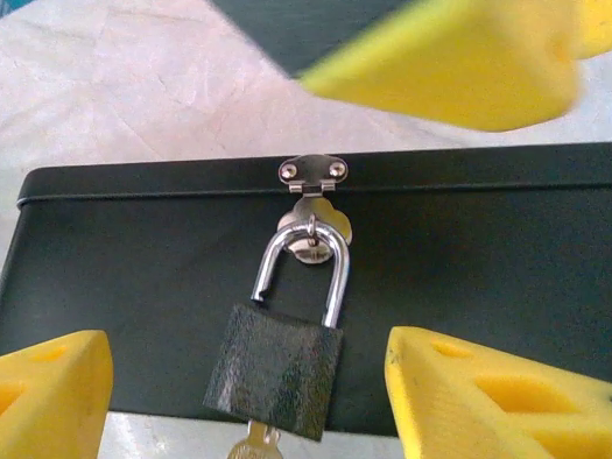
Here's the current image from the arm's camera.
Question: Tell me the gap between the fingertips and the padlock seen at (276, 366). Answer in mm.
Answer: The gap is 34 mm.

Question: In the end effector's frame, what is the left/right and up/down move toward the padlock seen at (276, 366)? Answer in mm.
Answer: It's 8 mm to the right and 26 mm down.

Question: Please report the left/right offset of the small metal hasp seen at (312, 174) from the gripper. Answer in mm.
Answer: Should be 22 mm to the right.

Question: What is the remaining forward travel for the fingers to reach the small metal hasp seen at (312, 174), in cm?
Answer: Close to 6.8 cm.

